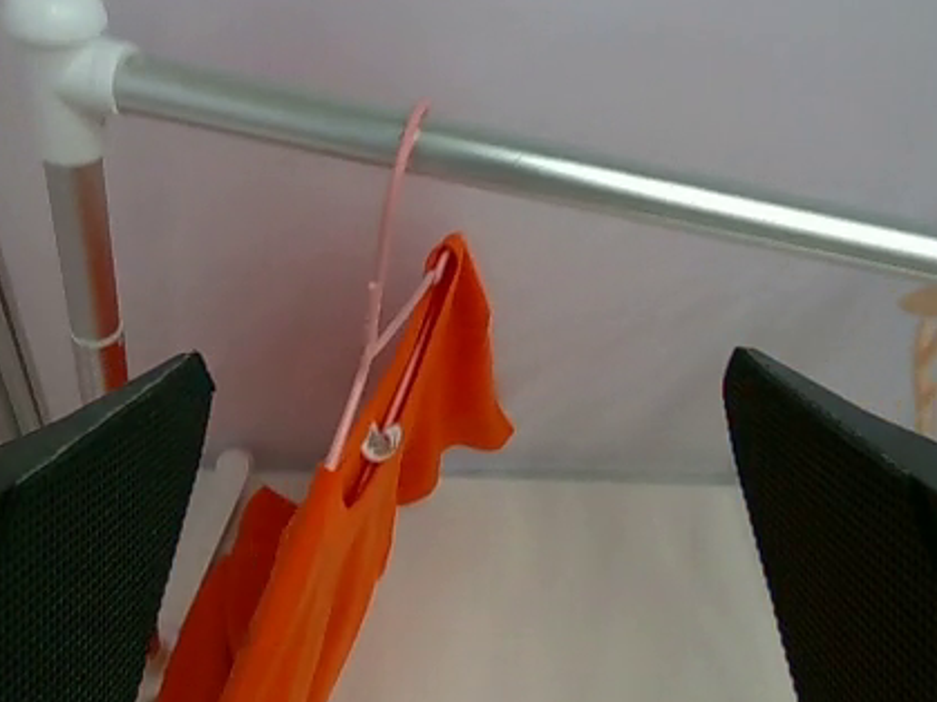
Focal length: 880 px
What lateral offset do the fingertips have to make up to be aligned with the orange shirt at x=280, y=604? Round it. left: 6 centimetres
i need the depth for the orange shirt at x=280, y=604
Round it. 29 centimetres
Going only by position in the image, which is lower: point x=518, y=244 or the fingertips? the fingertips
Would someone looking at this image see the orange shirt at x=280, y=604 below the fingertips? yes
